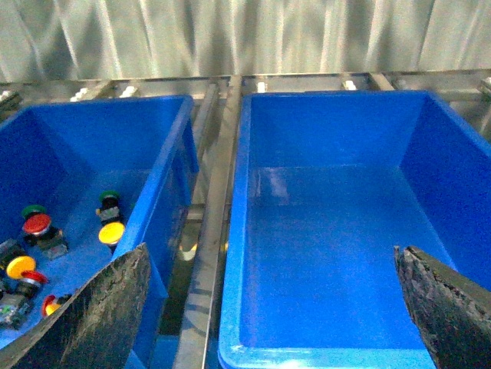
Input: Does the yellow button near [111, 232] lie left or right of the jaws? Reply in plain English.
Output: The yellow button near [111, 232]? left.
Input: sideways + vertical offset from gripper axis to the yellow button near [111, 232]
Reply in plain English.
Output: Shift 22.0 cm left and 22.9 cm down.
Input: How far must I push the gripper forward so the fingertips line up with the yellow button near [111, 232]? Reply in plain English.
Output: About 30.2 cm along the axis.
